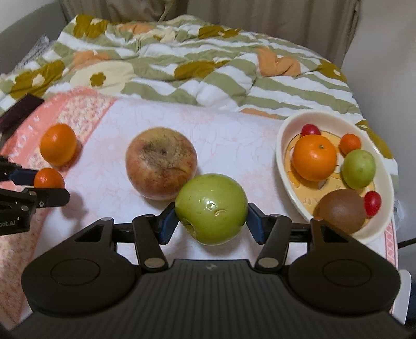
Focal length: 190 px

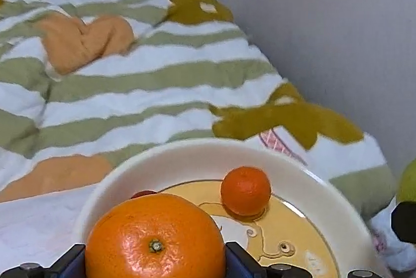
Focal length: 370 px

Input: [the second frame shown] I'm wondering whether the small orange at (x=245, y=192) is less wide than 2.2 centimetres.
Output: No.
